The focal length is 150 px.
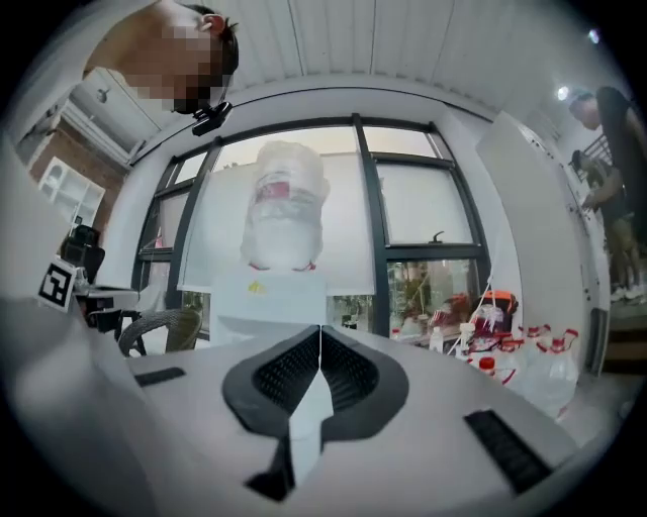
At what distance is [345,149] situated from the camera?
1284mm

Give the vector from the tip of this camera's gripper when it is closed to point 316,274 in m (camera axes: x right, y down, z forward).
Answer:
(-0.009, -0.007, 0.227)

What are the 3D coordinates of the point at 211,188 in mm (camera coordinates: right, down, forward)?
(-1156, -672, 1296)

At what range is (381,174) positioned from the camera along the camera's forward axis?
1127mm

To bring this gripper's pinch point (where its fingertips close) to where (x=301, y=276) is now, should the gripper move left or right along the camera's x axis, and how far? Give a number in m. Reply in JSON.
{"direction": "left", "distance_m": 0.043}

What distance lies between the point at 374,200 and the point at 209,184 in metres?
1.637

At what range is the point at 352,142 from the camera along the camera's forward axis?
1309 millimetres

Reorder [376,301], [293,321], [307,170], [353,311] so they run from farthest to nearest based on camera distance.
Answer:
[353,311] → [376,301] → [307,170] → [293,321]

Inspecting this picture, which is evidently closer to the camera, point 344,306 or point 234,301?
point 234,301

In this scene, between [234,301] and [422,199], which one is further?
[422,199]

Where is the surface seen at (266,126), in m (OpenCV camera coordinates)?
(-0.677, -1.490, 1.425)

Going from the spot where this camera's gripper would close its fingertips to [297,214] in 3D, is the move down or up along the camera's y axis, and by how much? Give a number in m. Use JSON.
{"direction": "up", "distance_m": 0.166}

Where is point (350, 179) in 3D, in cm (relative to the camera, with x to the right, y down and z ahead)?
(21.4, -60.8, 116.9)

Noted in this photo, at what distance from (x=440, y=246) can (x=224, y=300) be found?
4.058ft

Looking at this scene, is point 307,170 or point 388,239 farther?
point 388,239

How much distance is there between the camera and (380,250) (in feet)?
3.079

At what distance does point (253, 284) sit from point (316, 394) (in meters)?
0.293

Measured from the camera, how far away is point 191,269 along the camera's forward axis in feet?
3.617

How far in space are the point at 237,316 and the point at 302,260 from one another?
23.5cm

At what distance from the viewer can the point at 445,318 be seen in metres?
0.967

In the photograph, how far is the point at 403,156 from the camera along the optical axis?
111.7 cm

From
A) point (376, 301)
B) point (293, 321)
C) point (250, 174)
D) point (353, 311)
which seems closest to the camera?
point (293, 321)

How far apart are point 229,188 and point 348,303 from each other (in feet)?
4.808

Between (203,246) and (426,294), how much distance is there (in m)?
1.875

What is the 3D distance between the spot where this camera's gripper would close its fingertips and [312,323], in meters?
0.220

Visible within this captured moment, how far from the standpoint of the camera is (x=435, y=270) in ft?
3.438

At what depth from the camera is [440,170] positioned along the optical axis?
3.687ft
